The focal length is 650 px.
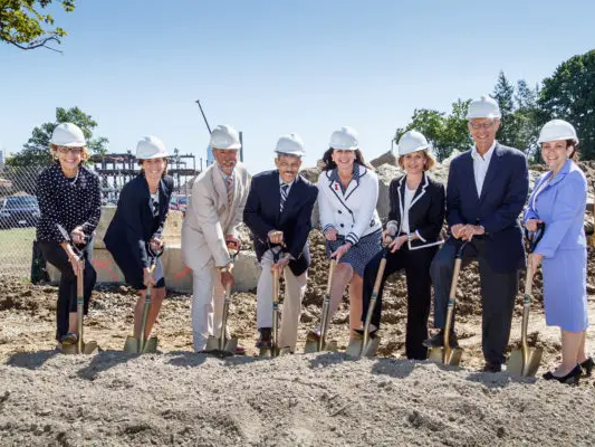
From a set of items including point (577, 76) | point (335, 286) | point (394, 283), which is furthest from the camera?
point (577, 76)

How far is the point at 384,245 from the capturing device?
505 centimetres

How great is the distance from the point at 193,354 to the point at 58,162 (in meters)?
1.92

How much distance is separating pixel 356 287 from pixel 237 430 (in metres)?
1.97

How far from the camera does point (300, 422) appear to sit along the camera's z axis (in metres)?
3.64

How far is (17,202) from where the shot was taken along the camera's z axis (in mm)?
18063

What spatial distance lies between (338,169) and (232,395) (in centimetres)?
206

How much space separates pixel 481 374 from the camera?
416 centimetres

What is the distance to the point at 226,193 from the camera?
5.32 m

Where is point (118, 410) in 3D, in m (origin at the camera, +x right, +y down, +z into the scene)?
(-1.05, 1.10, 3.84)

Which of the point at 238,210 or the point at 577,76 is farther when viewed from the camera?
the point at 577,76

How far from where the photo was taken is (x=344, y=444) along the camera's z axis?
345 cm

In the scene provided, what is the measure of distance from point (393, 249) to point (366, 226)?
0.99 feet

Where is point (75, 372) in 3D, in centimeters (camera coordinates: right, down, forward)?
(-153, 103, 450)

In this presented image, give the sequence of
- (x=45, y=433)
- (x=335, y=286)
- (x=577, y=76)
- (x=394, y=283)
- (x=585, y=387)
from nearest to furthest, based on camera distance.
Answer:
(x=45, y=433) < (x=585, y=387) < (x=335, y=286) < (x=394, y=283) < (x=577, y=76)

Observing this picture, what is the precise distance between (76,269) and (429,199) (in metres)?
2.81

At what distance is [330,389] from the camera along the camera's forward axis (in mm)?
3934

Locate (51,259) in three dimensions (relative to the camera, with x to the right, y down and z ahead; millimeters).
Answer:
(-1962, 290, 5231)

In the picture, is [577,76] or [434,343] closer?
[434,343]

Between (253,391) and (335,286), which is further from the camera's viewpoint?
(335,286)

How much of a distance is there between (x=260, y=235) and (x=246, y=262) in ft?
13.2

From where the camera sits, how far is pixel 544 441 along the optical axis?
3.52m

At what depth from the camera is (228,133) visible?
5.14m
